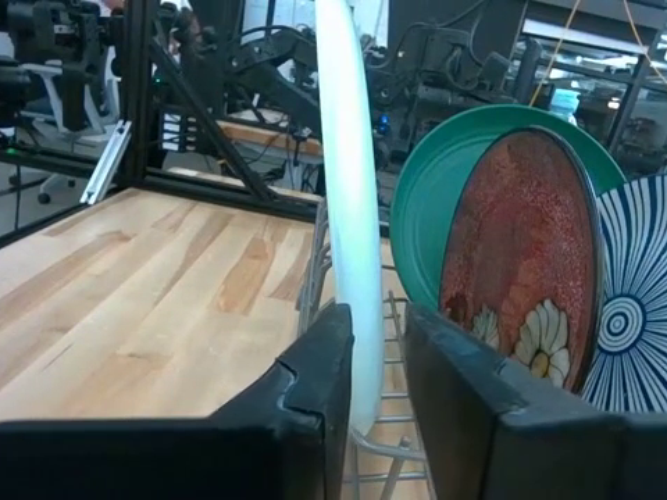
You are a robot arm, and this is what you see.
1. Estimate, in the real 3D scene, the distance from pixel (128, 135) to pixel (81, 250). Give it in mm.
270
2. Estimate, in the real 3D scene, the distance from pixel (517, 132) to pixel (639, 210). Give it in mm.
122
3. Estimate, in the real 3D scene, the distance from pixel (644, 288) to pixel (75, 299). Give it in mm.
463
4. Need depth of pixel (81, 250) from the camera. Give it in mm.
516
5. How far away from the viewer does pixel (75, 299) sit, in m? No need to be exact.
0.42
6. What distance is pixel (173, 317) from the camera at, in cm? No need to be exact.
42
